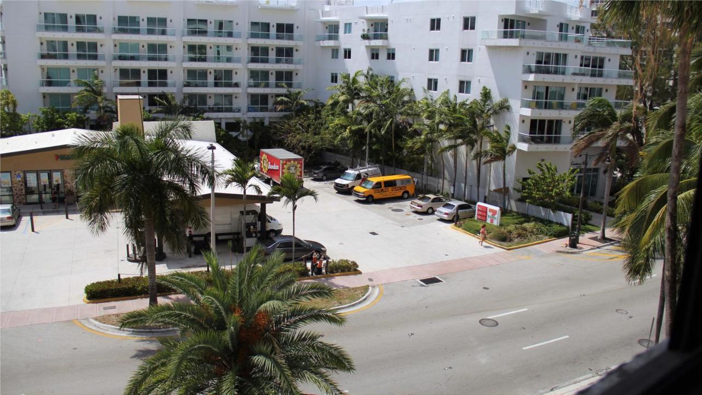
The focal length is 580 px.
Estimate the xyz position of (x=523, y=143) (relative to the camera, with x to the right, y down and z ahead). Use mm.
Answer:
(11136, -3505, 37250)

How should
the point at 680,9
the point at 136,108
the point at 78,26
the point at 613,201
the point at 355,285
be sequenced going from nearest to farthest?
the point at 680,9
the point at 355,285
the point at 136,108
the point at 613,201
the point at 78,26

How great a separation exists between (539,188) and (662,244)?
19.9m

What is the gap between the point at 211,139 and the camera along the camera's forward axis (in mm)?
41156

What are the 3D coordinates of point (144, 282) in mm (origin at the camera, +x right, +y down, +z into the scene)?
(-7896, 3251, 22062)

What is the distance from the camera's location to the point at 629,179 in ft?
129

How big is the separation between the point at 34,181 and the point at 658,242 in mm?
33826

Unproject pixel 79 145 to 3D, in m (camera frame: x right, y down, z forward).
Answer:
(-8.70, -1.67, 18.47)

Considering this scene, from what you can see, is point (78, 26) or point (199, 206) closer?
point (199, 206)

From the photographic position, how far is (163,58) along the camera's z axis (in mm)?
51469

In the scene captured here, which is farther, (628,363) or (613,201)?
(613,201)

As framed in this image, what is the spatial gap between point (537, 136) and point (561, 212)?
6100mm

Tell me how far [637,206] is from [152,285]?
15.4 meters

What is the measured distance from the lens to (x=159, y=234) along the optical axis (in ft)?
61.9

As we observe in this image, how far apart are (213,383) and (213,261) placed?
9.48 feet

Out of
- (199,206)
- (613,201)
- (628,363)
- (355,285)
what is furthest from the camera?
(613,201)

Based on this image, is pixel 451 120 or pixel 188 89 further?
pixel 188 89

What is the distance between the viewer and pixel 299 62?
187 feet

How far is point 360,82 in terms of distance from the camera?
4978 centimetres

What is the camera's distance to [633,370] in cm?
164

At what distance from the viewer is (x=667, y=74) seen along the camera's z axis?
47.4 m

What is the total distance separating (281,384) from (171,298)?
497 inches

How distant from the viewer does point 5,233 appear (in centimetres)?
2923
